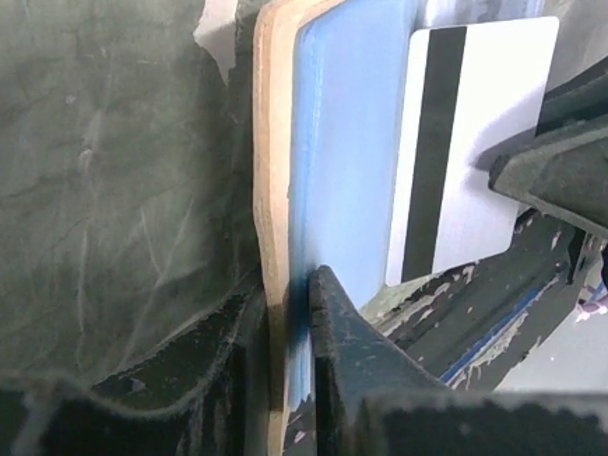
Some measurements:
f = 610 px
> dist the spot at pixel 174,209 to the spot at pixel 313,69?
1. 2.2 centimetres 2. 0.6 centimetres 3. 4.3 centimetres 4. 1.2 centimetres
3
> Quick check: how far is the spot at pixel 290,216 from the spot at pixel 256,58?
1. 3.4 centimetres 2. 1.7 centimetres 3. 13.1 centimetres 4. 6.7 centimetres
1
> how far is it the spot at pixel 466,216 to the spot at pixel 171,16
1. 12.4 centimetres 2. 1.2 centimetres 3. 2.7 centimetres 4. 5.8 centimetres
1
